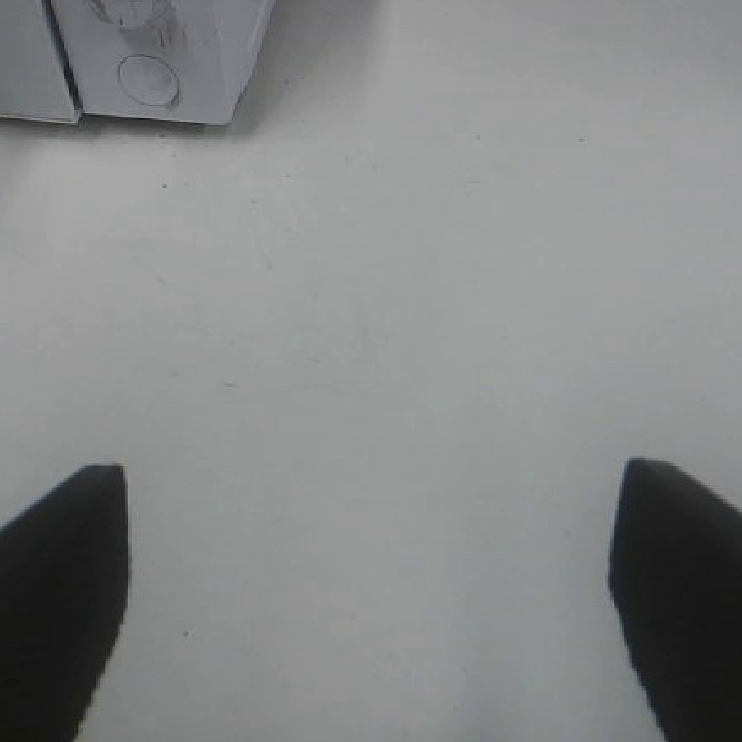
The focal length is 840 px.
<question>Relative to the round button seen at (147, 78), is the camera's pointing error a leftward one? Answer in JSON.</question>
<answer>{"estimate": "no"}</answer>
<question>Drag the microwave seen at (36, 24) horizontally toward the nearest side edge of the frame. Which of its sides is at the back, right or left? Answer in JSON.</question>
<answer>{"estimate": "right"}</answer>
